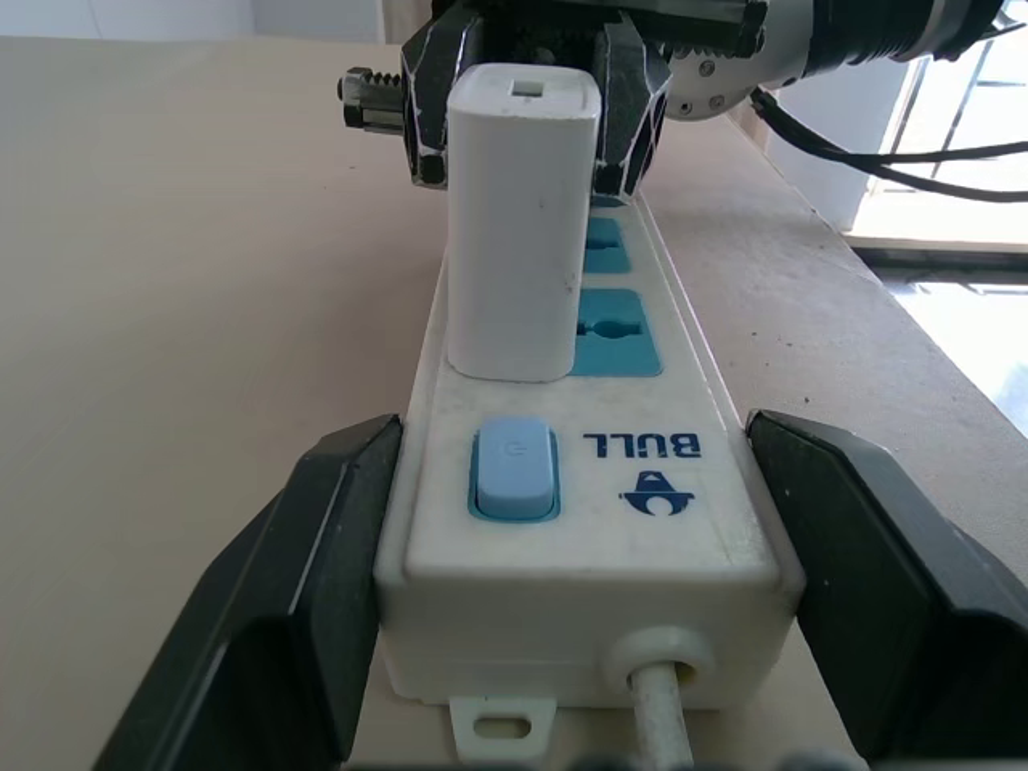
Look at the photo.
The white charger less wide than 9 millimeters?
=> no
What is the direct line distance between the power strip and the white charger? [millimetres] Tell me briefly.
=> It's about 44 millimeters.
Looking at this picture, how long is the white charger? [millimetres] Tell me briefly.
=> around 54 millimeters
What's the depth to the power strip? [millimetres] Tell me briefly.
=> 95 millimeters from the camera.
